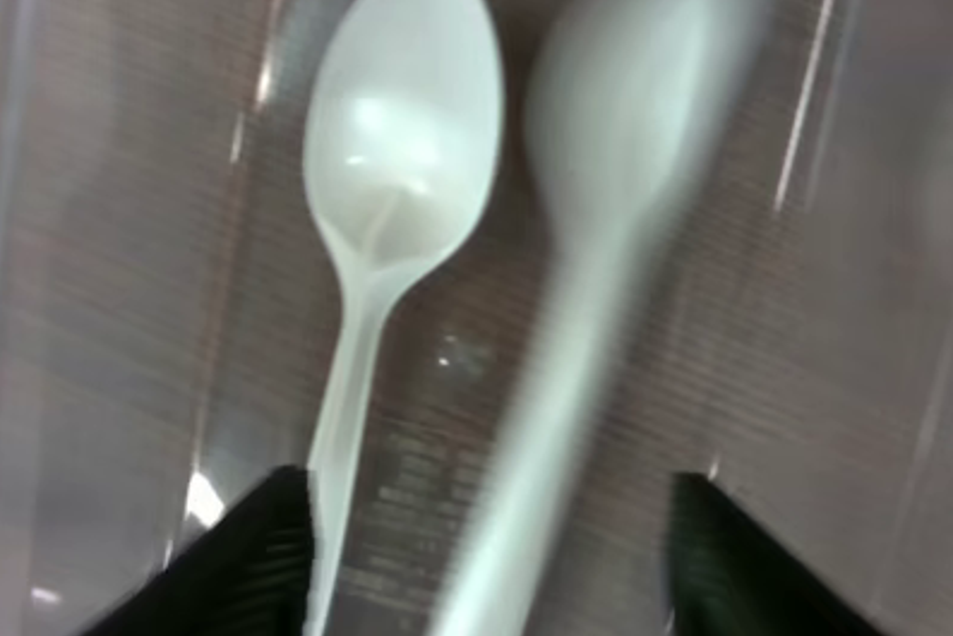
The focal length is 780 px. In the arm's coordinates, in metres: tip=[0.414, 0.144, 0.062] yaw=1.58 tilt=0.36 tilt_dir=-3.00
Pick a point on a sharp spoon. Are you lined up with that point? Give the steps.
Sharp spoon: at (406, 104)
Going straight down, the gripper lands at: (507, 358)
Offset right in the picture ≈ -0.016 m
Offset up in the picture ≈ 0.051 m
Picture right, in the arm's axes = (cos(yaw), sin(yaw)) = (cos(1.58), sin(1.58)) = (-0.009, 1.000)
Picture up, in the arm's axes = (-sin(yaw), cos(yaw)) = (-1.000, -0.009)
Move = offset right × picture right + offset up × picture up = -0.016 × (-0.009, 1.000) + 0.051 × (-1.000, -0.009) = (-0.051, -0.016) m
New position = tip + move = (0.414, 0.144) + (-0.051, -0.016) = (0.363, 0.128) m
Distance to move = √((-0.051)² + (-0.016)²) = 0.053 m
Lined up (within 0.02 m)? 0.053 ≥ 0.02, so no
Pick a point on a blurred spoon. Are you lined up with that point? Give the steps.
Blurred spoon: at (574, 306)
Going straight down, the gripper lands at: (507, 358)
Offset right in the picture ≈ 0.014 m
Offset up in the picture ≈ 0.012 m
Picture right, in the arm's axes = (cos(yaw), sin(yaw)) = (cos(1.58), sin(1.58)) = (-0.009, 1.000)
Picture up, in the arm's axes = (-sin(yaw), cos(yaw)) = (-1.000, -0.009)
Move = offset right × picture right + offset up × picture up = 0.014 × (-0.009, 1.000) + 0.012 × (-1.000, -0.009) = (-0.012, 0.014) m
New position = tip + move = (0.414, 0.144) + (-0.012, 0.014) = (0.402, 0.158) m
Distance to move = √((-0.012)² + 0.014²) = 0.018 m
Lined up (within 0.02 m)? 0.018 < 0.02, so yes
